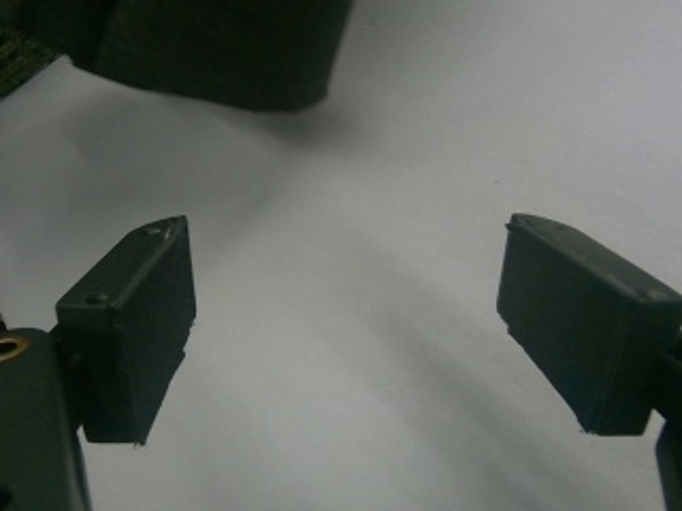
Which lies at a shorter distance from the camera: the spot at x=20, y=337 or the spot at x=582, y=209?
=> the spot at x=20, y=337
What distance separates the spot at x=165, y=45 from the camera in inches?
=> 7.1 inches
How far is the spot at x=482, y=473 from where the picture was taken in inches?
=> 5.1 inches
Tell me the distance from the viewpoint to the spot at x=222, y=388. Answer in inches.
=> 6.5 inches
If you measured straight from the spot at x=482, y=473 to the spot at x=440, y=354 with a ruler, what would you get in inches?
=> 1.4 inches
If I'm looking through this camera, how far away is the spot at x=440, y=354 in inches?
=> 5.9 inches
